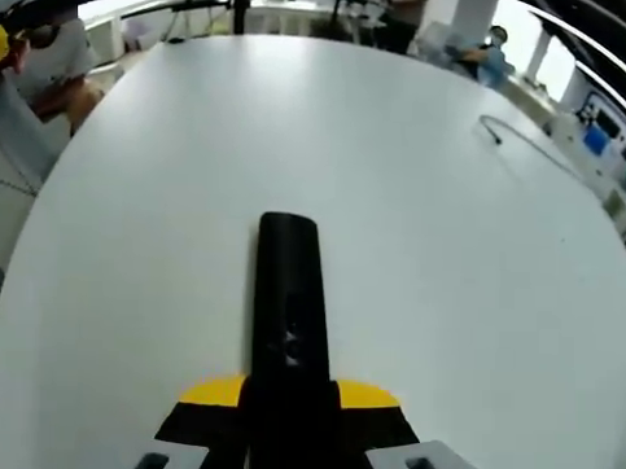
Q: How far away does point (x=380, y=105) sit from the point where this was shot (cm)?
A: Around 34 centimeters
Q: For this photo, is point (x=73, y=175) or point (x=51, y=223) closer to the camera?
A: Point (x=51, y=223)
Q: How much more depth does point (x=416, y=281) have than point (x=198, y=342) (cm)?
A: Around 5 centimeters
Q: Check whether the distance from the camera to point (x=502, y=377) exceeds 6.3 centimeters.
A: Yep
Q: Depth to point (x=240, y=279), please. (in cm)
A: Around 15 centimeters
